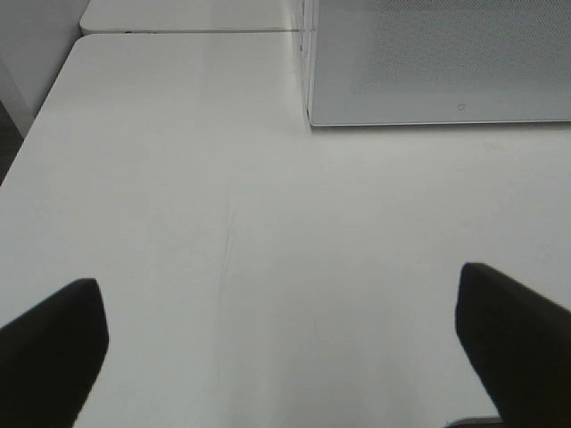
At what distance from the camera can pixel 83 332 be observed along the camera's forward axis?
108mm

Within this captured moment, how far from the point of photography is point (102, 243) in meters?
0.425

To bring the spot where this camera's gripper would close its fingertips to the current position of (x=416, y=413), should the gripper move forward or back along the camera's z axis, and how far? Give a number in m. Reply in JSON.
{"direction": "forward", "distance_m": 0.202}

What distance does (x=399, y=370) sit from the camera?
1.125ft

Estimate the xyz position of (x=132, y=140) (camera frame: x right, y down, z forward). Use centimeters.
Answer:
(-17.9, -6.4, 52.2)

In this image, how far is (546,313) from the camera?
0.298 ft

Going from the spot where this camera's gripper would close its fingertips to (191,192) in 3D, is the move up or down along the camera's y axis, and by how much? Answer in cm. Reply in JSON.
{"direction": "up", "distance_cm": 3.4}

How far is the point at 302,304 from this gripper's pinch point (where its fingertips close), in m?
0.267

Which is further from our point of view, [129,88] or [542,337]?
[129,88]

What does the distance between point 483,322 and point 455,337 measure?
280mm

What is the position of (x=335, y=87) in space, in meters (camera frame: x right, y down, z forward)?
(0.055, -0.114, 0.472)

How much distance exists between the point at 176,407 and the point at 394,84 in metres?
0.366

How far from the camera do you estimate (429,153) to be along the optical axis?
0.495m

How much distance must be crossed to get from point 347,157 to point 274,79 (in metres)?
0.174

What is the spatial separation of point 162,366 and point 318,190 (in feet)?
0.735

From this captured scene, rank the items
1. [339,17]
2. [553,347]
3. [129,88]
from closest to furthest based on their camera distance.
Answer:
[553,347] → [339,17] → [129,88]

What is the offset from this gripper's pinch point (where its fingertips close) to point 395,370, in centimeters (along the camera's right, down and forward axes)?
(8.6, 10.4, 22.2)

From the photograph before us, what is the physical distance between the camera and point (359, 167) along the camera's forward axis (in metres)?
0.485

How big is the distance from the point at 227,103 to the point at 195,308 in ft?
0.924

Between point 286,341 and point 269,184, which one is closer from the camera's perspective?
point 286,341

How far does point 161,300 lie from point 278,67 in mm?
367

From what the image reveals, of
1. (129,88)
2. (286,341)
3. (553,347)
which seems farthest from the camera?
(129,88)

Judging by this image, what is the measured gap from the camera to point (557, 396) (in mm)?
83

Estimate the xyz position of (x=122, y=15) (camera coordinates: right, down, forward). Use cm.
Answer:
(-25.9, -28.8, 71.5)

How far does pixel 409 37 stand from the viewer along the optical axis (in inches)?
16.93

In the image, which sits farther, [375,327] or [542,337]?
[375,327]

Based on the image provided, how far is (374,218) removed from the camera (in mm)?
438
